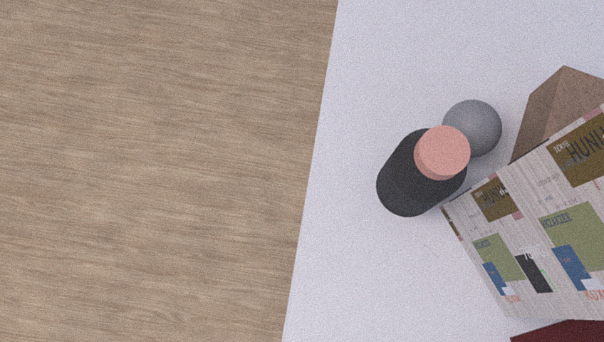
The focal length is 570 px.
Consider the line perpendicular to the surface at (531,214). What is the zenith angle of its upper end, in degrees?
approx. 90°
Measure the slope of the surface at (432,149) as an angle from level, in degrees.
approx. 0°
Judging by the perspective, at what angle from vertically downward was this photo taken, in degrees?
approx. 14°
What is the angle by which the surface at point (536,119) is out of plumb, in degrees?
approx. 0°
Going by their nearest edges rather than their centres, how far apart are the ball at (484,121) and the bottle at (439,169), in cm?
approx. 1.4 cm
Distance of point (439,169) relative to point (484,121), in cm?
approx. 9.2 cm
